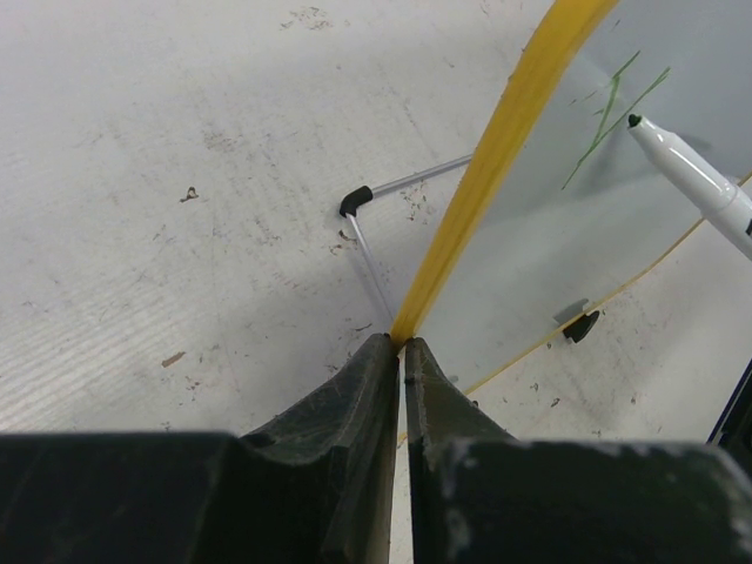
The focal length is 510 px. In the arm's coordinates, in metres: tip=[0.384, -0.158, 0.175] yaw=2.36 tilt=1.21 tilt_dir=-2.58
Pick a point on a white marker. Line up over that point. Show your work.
White marker: pixel (722, 200)
Spot straight below the gripper: (254, 381)
Offset right in the picture ≈ 0.043 m
Offset up in the picture ≈ 0.029 m
Picture right, in the arm's axes = (cos(yaw), sin(yaw)) = (cos(2.36), sin(2.36)) = (-0.710, 0.704)
Picture up, in the arm's axes = (-sin(yaw), cos(yaw)) = (-0.704, -0.710)
Move = offset right × picture right + offset up × picture up = 0.043 × (-0.710, 0.704) + 0.029 × (-0.704, -0.710) = (-0.051, 0.010) m
New position = tip + move = (0.384, -0.158) + (-0.051, 0.010) = (0.333, -0.148) m
Length of the move = √((-0.051)² + 0.010²) = 0.052 m
Lined up already (within 0.02 m)? 0.052 ≥ 0.02, so no
